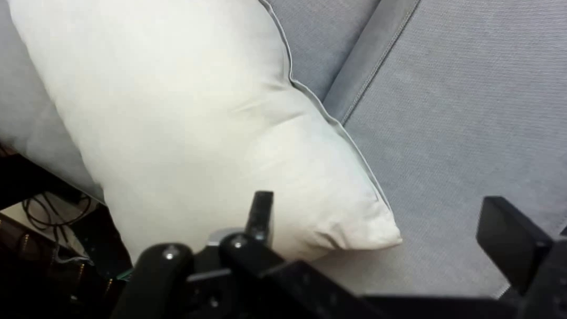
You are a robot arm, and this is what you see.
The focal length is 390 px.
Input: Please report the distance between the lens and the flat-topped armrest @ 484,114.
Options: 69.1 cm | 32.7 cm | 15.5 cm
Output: 32.7 cm
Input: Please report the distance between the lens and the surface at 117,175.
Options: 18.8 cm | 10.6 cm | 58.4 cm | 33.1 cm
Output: 33.1 cm
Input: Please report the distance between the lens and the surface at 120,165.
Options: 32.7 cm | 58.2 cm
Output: 32.7 cm
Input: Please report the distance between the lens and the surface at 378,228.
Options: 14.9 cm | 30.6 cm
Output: 30.6 cm
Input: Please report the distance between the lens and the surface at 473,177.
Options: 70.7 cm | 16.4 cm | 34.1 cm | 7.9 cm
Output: 34.1 cm
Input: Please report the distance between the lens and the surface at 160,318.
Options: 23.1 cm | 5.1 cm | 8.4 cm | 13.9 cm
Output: 8.4 cm
